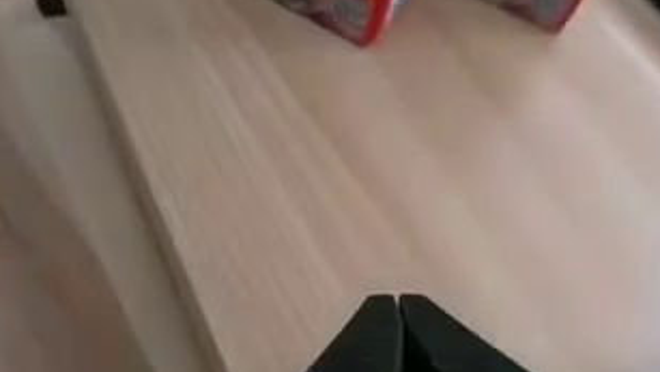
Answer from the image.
Give me the range from the camera to the spot at pixel (56, 153).
[a] 9 in
[b] 4 in
Answer: a
Guess how far the spot at pixel (626, 3) is from the lens.
[a] 15 in
[b] 23 in
Answer: a
Which is the more faraway one, the spot at pixel (244, 312) or the spot at pixel (54, 140)?
[a] the spot at pixel (244, 312)
[b] the spot at pixel (54, 140)
Answer: b
what's the real distance the spot at pixel (519, 297) to the spot at pixel (54, 140)
[a] 12 in
[b] 3 in
[c] 6 in
[d] 24 in
Answer: c
Along the viewing direction, how far away is the spot at pixel (433, 203)?
[a] 8 in
[b] 4 in
[c] 31 in
[d] 16 in
Answer: a
Tell me how far into the scene the spot at pixel (534, 295) sits, measured from the camera.
[a] 8 in
[b] 2 in
[c] 4 in
Answer: a
Say the depth of the spot at pixel (519, 297).
[a] 11 in
[b] 8 in
[c] 23 in
[d] 16 in
Answer: b
